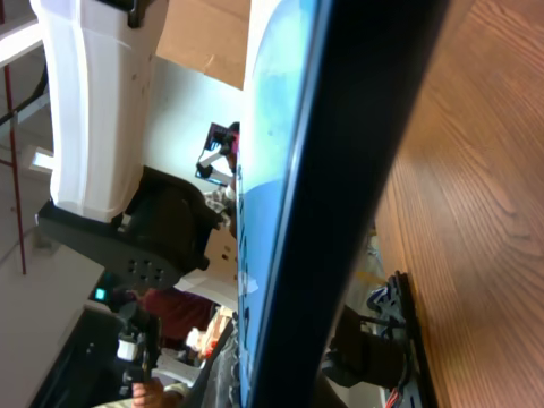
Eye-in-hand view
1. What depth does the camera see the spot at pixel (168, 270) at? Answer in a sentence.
The distance from the camera to the spot at pixel (168, 270) is 0.317 meters.
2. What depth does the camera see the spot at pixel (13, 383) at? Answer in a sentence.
The distance from the camera to the spot at pixel (13, 383) is 3.448 meters.
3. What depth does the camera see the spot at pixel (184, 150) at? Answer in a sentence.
The distance from the camera to the spot at pixel (184, 150) is 3.787 meters.
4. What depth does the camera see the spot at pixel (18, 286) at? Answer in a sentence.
The distance from the camera to the spot at pixel (18, 286) is 3.831 meters.
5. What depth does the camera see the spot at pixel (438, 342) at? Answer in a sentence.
The distance from the camera to the spot at pixel (438, 342) is 0.476 meters.
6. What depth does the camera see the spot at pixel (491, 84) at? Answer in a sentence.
The distance from the camera to the spot at pixel (491, 84) is 0.556 meters.
